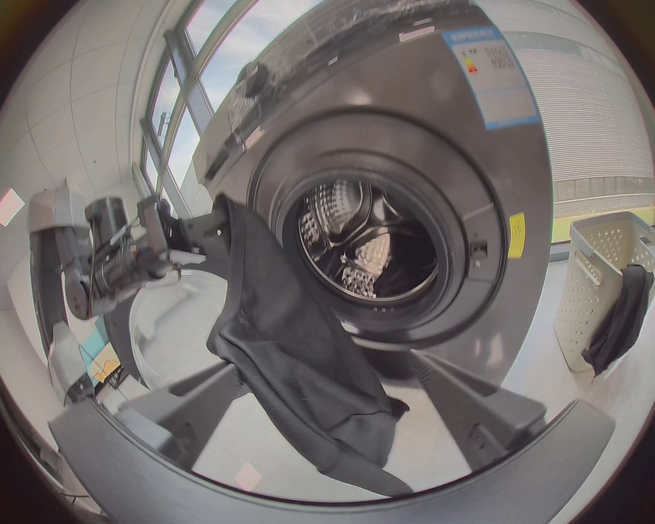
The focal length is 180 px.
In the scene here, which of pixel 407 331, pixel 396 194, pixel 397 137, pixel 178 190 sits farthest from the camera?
pixel 178 190

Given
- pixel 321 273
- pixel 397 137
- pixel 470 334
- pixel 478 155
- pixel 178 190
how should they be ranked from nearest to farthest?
pixel 478 155 → pixel 397 137 → pixel 470 334 → pixel 321 273 → pixel 178 190

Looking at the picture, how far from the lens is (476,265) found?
7.50 inches

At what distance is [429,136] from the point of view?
0.14 metres

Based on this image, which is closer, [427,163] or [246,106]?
[427,163]

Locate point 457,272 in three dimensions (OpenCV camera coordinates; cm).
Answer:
(17.7, 1.4, 21.0)

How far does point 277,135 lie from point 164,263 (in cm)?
21.7

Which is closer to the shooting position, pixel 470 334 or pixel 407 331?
pixel 470 334

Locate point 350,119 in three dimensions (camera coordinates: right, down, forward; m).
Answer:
(0.026, -0.166, 0.171)

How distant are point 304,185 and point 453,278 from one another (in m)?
0.26

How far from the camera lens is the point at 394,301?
382mm

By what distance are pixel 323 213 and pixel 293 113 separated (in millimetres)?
439

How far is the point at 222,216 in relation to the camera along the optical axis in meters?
0.18

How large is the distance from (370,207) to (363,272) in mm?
242

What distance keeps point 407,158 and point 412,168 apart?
0.042 feet

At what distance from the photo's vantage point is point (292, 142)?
22.2cm

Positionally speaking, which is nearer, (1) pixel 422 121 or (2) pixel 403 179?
(1) pixel 422 121

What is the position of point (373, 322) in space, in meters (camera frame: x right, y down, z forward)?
(0.097, 0.130, 0.362)

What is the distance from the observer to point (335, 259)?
62.9 centimetres

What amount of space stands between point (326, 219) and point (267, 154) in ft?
1.29

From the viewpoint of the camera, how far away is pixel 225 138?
24.2cm

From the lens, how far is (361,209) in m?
0.53

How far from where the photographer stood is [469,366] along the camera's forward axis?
0.936 ft
